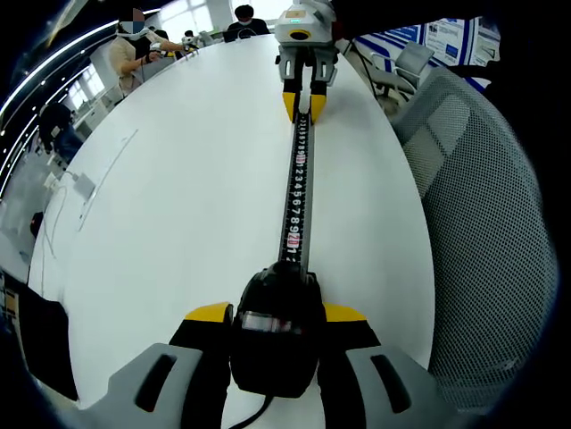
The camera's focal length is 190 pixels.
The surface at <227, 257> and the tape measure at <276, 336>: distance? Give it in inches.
approximately 4.7 inches
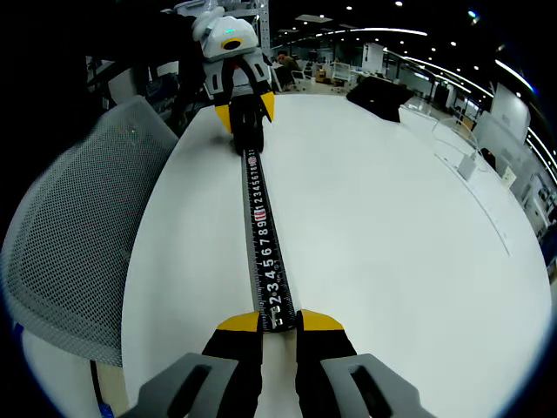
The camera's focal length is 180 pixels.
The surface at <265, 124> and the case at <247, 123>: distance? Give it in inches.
approximately 4.7 inches
